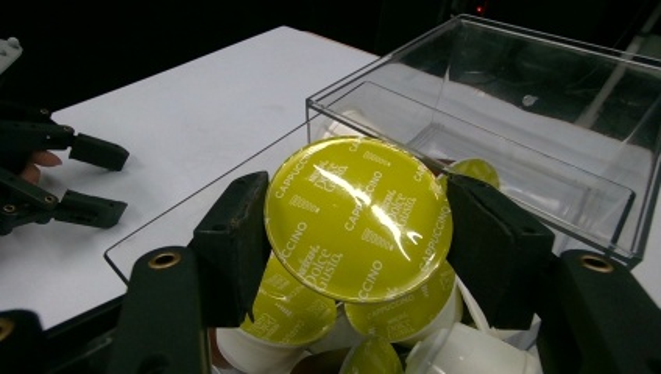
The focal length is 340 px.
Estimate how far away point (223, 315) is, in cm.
7.2
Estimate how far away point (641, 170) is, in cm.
16.1
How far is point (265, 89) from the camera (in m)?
0.409
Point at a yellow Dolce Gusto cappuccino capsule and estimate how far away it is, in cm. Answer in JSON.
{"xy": [359, 217], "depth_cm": 8.3}
